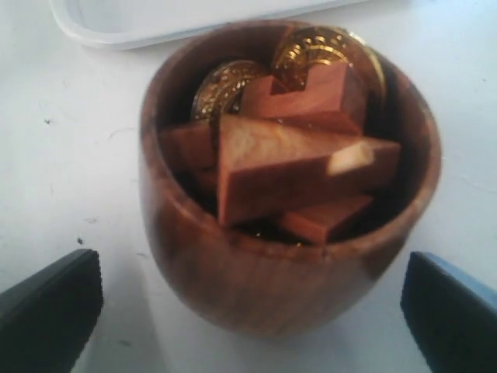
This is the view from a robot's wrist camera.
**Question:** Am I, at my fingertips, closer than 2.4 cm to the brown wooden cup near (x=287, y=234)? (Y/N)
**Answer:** N

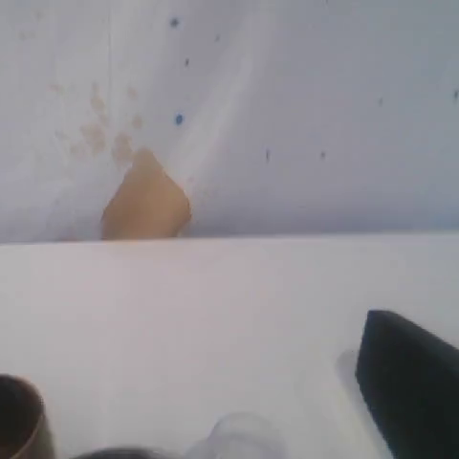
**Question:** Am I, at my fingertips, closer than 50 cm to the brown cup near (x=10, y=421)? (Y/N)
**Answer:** Y

